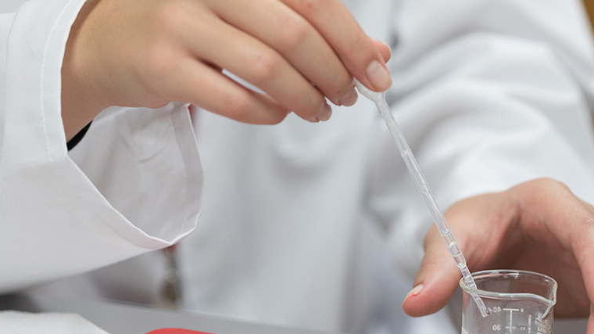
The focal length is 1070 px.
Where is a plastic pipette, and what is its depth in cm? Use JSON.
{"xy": [424, 189], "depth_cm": 50.8}
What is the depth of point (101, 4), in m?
0.494
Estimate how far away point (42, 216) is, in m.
0.517
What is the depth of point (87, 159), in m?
0.578
